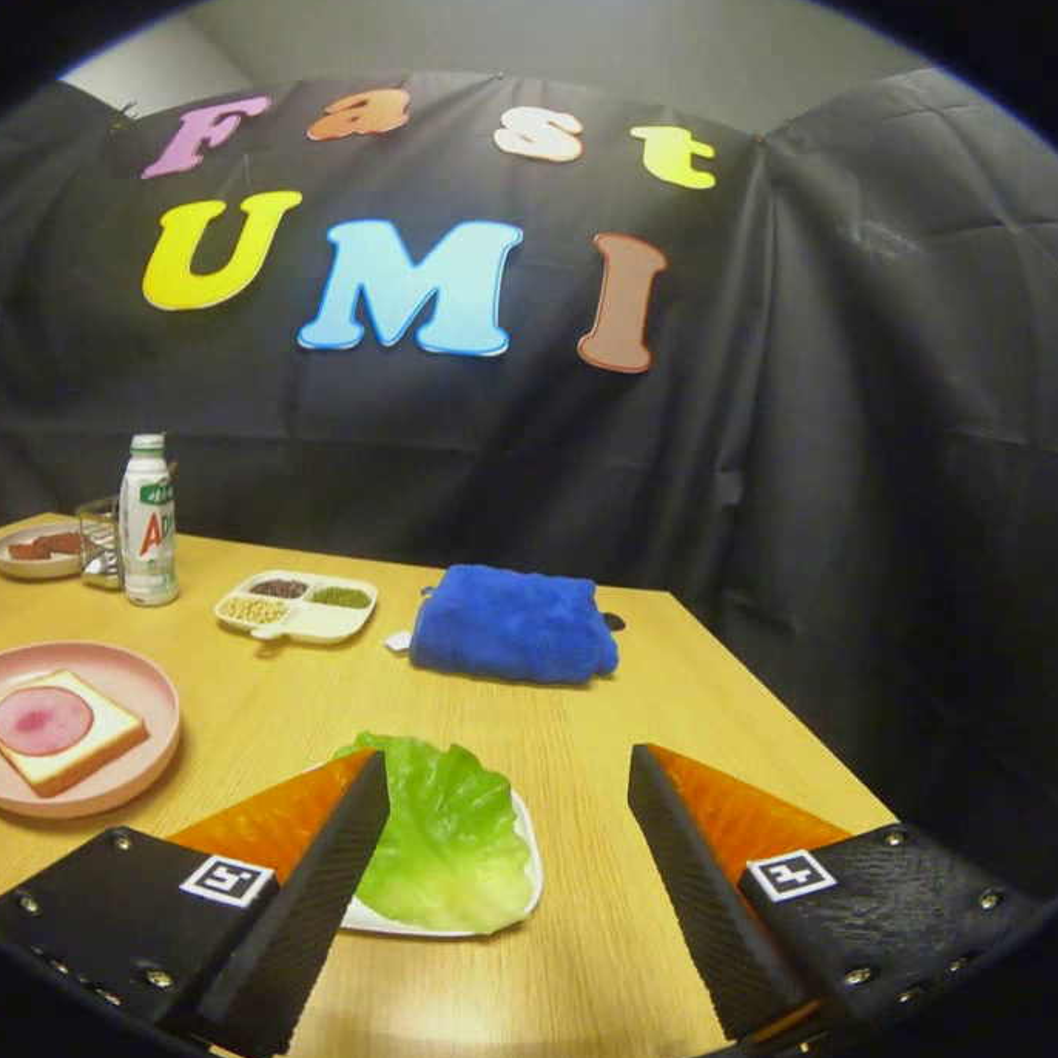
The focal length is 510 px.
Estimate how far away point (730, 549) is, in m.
0.853
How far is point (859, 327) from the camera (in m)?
0.586
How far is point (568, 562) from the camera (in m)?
0.897
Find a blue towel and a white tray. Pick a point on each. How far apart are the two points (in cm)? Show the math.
Blue towel: pixel (509, 626), depth ≈ 45.9 cm
White tray: pixel (318, 623), depth ≈ 47.8 cm
Offset across the image ≈ 19.2 cm
Depth offset = 47.8 - 45.9 = 1.9 cm
Straight-line distance = √(offset across the image² + depth offset²) = √(19.2² + 1.9²) = 19.3 cm
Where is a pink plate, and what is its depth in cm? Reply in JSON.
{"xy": [111, 670], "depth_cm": 30.1}
